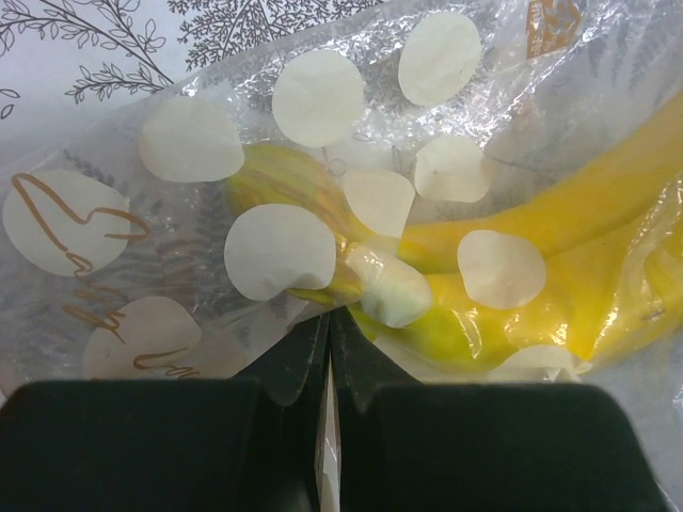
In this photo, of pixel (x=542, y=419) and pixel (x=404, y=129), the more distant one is pixel (x=404, y=129).
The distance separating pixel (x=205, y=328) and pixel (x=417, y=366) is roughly 8.4 cm.
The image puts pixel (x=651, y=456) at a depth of 28.8 cm.
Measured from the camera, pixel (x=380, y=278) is 12.9 cm away.
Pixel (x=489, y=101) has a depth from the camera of 17.3 cm.
